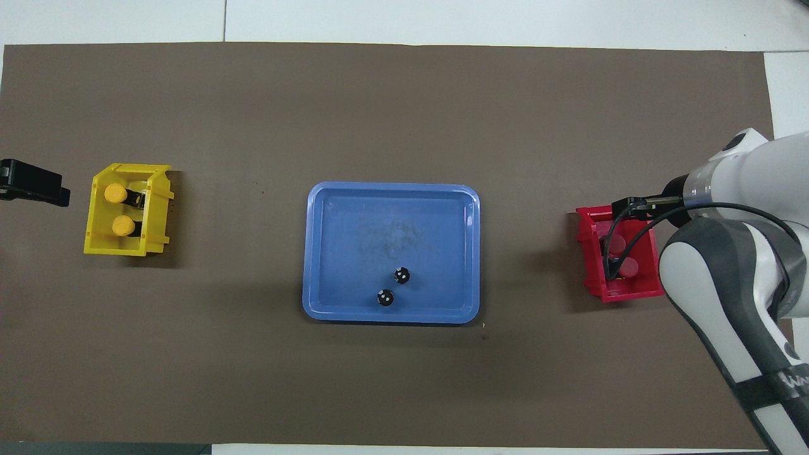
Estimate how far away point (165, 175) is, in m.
0.83
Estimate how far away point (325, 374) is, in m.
0.82
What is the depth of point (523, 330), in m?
0.84
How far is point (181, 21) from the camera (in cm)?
91.1
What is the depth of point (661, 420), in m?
0.82
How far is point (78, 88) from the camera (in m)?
0.89
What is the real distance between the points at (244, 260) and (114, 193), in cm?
25.4
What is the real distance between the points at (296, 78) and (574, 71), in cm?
57.2
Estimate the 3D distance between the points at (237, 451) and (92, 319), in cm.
38.1
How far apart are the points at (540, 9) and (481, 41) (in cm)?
14.6
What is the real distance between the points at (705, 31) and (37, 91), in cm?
139.2
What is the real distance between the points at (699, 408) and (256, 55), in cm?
111.0
